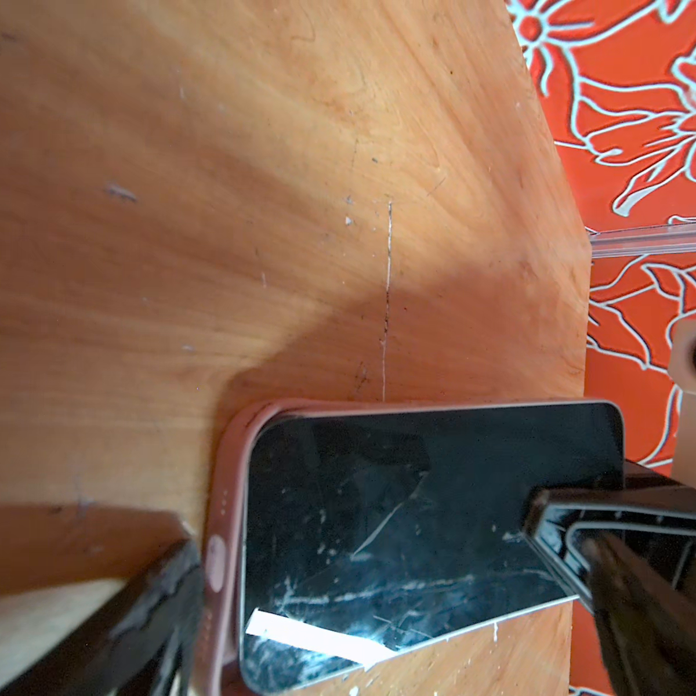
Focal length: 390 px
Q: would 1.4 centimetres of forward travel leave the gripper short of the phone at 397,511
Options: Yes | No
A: Yes
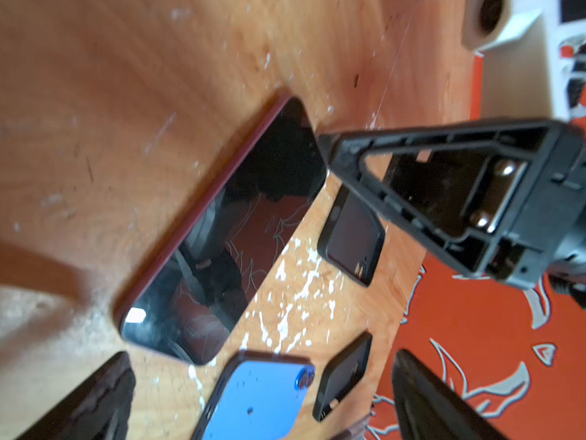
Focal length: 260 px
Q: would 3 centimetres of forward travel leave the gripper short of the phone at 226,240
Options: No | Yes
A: Yes
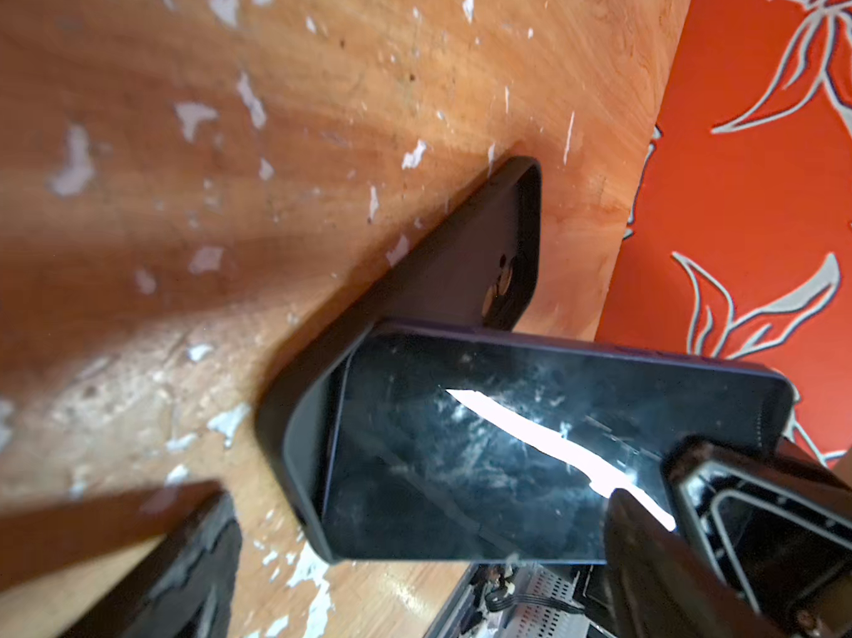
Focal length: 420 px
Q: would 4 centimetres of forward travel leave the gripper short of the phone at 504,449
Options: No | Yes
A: No
